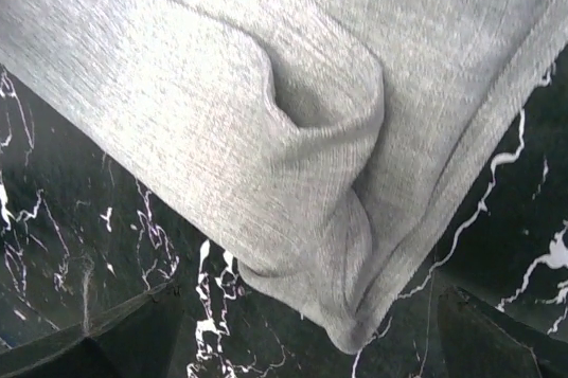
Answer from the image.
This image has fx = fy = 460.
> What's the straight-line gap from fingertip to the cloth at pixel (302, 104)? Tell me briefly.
The straight-line distance between the gripper tips and the cloth at pixel (302, 104) is 2.6 in.
